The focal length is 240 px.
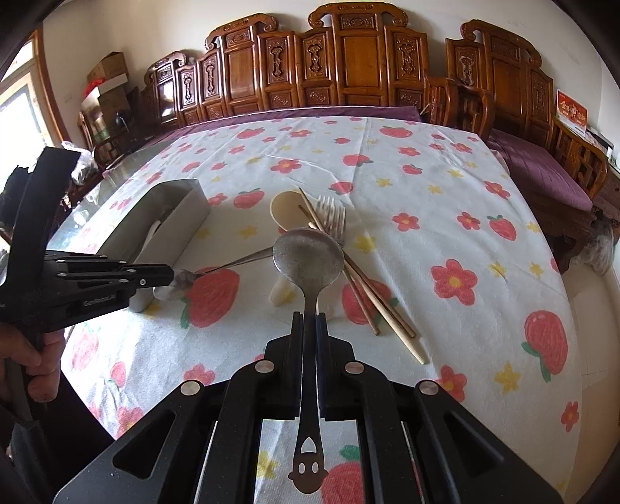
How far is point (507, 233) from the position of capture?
0.24 m

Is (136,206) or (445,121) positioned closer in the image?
(136,206)

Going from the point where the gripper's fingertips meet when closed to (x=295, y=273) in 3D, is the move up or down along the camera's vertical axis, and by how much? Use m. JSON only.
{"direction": "up", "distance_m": 0.030}

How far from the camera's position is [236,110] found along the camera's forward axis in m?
1.22

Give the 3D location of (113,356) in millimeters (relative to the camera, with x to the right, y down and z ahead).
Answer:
(-235, 114, 198)

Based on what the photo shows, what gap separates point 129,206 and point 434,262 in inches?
23.63

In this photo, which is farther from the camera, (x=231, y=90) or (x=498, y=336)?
(x=231, y=90)

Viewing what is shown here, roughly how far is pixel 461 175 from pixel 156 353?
20.02 inches

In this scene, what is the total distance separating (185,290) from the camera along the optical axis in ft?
0.70

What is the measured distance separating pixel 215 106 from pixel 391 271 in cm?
158.2

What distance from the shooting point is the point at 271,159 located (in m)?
0.43

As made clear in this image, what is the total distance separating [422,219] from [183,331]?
306 millimetres

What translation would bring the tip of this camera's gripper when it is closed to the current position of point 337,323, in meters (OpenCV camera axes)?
(0.024, 0.018, 0.076)

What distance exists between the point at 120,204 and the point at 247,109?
1.08 metres

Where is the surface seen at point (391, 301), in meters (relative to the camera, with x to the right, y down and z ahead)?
(0.077, 0.037, 0.210)

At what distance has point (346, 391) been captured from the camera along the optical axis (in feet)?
0.23

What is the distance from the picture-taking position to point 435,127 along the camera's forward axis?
495 mm

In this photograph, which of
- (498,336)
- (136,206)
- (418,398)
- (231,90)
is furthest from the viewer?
(231,90)

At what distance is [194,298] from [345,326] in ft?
0.54

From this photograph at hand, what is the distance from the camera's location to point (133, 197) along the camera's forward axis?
455 millimetres

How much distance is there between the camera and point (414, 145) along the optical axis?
1.375 ft

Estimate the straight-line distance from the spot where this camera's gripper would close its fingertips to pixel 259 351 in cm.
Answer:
9.0

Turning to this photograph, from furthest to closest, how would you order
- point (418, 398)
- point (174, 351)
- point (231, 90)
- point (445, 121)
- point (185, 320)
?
point (231, 90)
point (445, 121)
point (185, 320)
point (174, 351)
point (418, 398)

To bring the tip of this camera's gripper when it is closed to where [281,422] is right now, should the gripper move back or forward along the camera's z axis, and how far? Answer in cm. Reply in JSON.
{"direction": "forward", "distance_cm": 2.4}

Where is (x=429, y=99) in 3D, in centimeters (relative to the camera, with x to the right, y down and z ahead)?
(54.7, -73.6, 79.5)

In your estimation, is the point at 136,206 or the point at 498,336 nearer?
the point at 498,336

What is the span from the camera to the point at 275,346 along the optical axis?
0.09m
